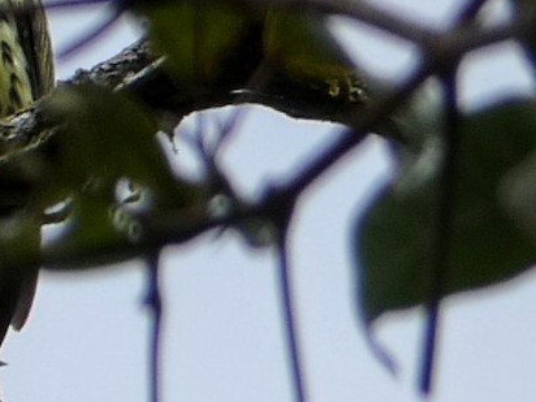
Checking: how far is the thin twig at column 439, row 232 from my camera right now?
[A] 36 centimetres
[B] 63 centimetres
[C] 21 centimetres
[B]
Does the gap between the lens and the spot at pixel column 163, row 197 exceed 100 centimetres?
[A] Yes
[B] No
[B]
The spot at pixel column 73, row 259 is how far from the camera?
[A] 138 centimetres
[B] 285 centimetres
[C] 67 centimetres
[C]
